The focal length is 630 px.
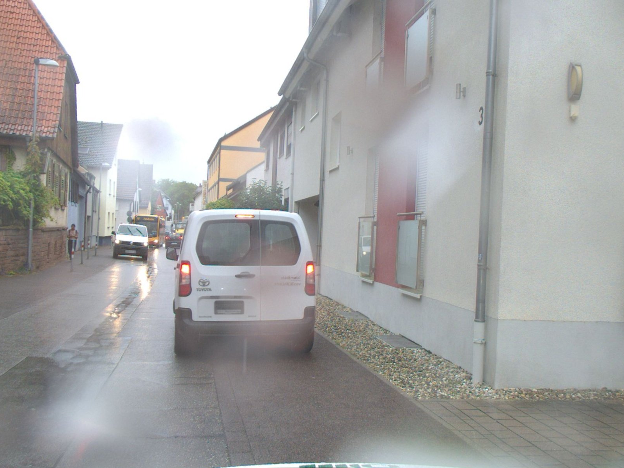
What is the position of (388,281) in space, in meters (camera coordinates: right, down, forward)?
(1.31, 0.78, 10.79)

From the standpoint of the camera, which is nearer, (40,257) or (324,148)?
(324,148)

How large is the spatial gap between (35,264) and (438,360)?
54.0 feet

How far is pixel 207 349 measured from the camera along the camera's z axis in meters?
7.47

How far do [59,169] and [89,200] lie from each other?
20.9 metres

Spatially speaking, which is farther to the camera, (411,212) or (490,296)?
(411,212)

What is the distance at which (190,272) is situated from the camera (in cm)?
769

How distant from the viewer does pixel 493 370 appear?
6.77 meters

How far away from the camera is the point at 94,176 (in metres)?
45.9

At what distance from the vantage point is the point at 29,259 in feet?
64.5

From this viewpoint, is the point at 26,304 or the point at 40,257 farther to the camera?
the point at 40,257

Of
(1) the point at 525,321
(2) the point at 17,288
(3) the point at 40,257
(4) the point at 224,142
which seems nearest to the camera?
(1) the point at 525,321

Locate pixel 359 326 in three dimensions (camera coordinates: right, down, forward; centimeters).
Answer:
(82, 152, 1089)

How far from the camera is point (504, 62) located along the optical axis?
6791 millimetres

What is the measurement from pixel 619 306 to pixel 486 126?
237 centimetres

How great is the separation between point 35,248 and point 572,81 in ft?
59.8

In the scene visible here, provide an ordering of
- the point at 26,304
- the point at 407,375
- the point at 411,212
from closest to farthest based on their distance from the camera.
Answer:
the point at 407,375 < the point at 411,212 < the point at 26,304

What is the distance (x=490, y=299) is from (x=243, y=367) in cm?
290

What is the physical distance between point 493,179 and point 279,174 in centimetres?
2152

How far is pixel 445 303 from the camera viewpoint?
8.19m

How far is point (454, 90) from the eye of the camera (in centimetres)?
820

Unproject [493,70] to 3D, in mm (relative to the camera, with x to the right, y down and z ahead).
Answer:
(1961, -1685, 6782)

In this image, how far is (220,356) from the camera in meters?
7.53
